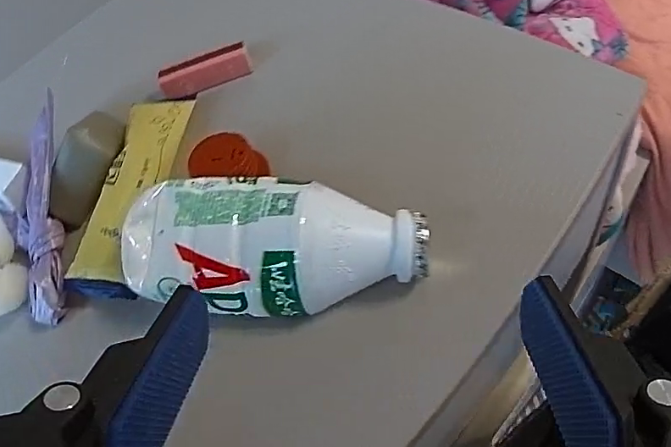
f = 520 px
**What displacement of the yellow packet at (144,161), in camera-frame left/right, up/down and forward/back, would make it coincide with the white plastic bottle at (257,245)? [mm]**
82 mm to the right, 35 mm down, 67 mm back

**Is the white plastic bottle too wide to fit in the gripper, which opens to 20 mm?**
Yes

